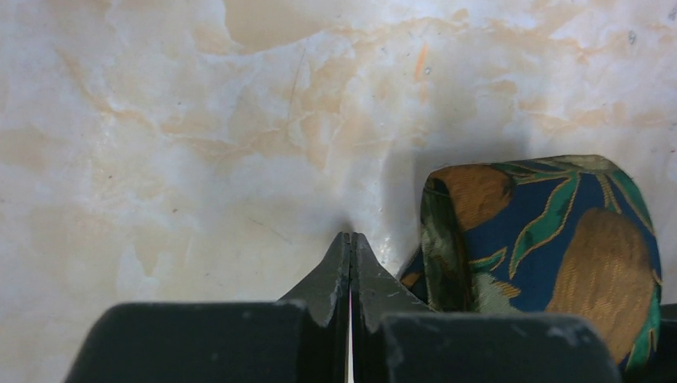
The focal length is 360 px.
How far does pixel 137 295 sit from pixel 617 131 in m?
0.227

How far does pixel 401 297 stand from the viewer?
0.269 ft

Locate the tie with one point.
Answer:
[539,235]

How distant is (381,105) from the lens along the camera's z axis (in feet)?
0.475

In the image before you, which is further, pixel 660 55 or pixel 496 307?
pixel 660 55

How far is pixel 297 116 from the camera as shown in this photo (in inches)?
5.50

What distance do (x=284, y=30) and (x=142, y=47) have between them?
5.0cm

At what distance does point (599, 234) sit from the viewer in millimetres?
113

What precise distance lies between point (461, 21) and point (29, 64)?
0.157 metres

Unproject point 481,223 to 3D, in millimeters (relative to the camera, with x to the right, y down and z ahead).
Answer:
(47, 10, 115)

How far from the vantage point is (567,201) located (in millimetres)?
116

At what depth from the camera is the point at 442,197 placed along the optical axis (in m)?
0.128

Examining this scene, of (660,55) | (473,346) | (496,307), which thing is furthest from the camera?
(660,55)

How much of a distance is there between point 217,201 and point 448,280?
91 mm

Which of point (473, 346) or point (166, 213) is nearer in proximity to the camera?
point (473, 346)

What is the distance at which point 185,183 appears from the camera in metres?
0.137

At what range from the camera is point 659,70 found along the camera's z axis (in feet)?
0.543

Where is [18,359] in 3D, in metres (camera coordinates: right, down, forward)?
(-0.120, 0.063, 0.137)
